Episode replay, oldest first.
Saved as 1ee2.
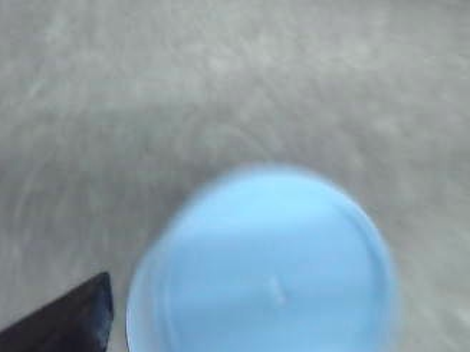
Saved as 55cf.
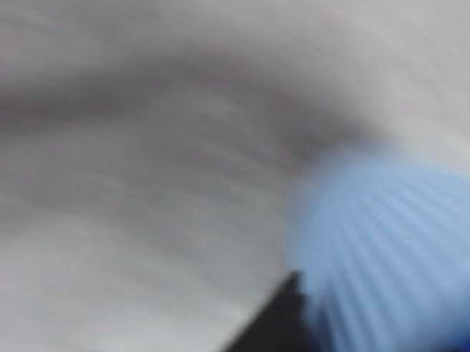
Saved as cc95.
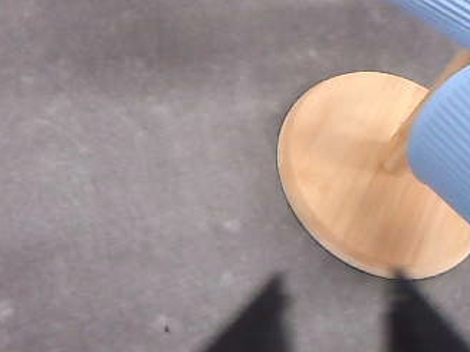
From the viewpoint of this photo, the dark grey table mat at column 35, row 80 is 42 cm away.
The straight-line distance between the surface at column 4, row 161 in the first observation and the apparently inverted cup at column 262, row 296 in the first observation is 16 cm.
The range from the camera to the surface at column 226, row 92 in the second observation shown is 18 cm.
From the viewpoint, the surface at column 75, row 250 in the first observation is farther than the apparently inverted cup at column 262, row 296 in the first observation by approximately 11 cm.
